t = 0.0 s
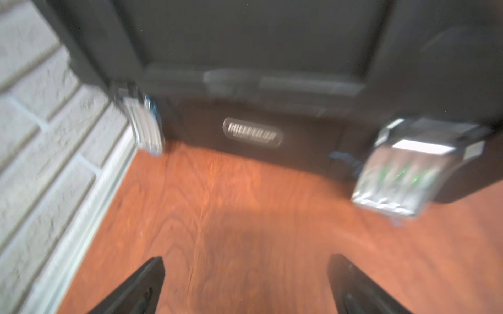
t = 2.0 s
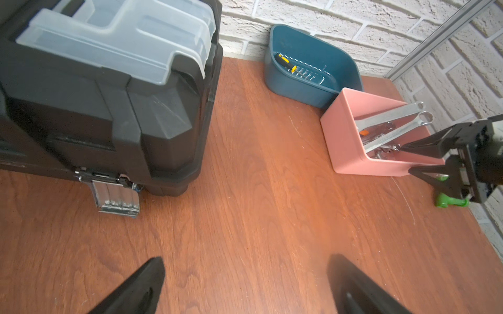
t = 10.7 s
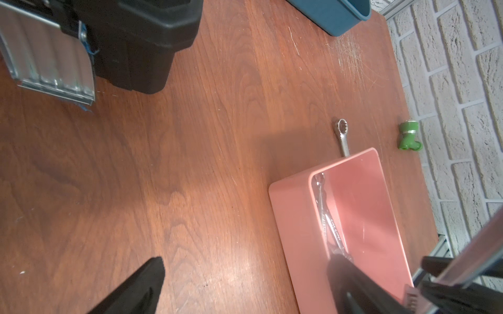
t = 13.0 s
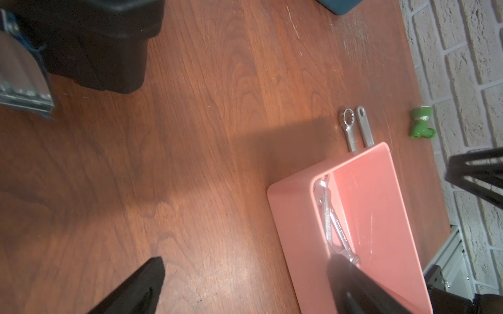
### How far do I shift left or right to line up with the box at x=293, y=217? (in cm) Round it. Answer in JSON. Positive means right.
{"right_cm": 5}

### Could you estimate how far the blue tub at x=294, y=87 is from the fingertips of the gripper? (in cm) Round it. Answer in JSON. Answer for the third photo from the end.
{"estimate_cm": 36}

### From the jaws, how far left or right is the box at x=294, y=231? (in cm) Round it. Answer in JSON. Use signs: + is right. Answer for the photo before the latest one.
{"right_cm": 6}

